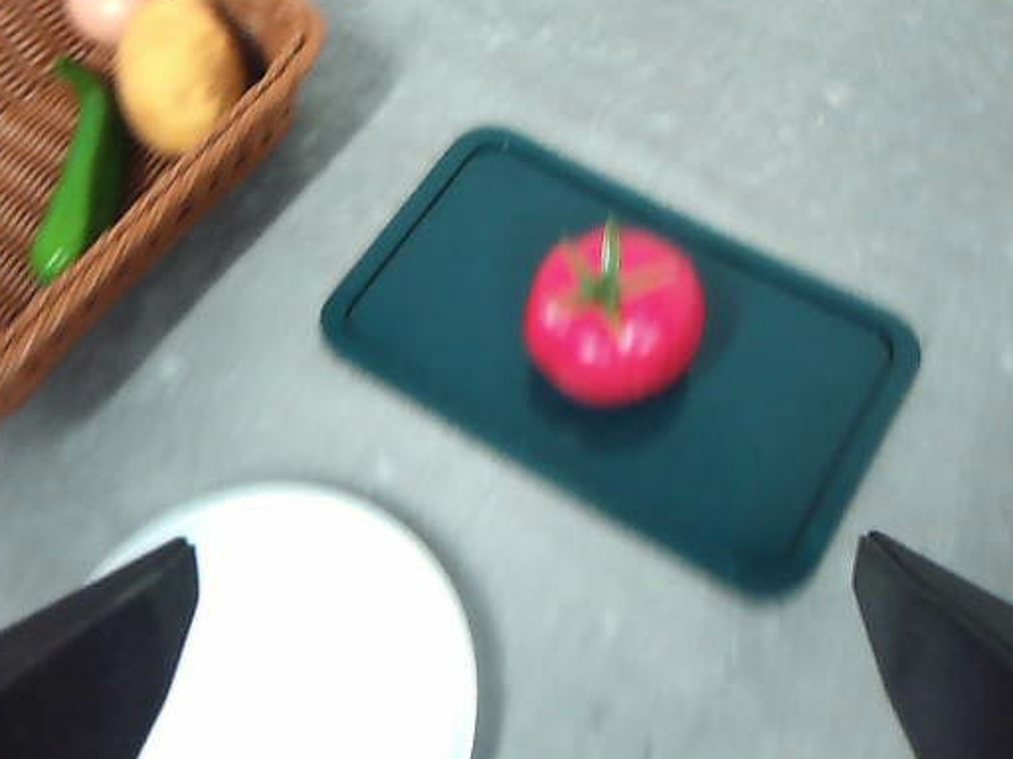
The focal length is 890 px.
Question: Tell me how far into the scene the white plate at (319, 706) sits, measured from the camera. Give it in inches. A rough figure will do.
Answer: 15 in.

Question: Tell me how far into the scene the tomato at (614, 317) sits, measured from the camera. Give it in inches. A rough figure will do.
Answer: 15 in.

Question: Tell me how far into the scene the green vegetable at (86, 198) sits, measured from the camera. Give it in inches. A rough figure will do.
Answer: 17 in.

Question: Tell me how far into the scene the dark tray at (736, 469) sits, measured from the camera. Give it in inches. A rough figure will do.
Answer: 16 in.

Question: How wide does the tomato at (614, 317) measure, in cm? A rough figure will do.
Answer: 8 cm.

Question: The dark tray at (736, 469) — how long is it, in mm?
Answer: 263 mm.

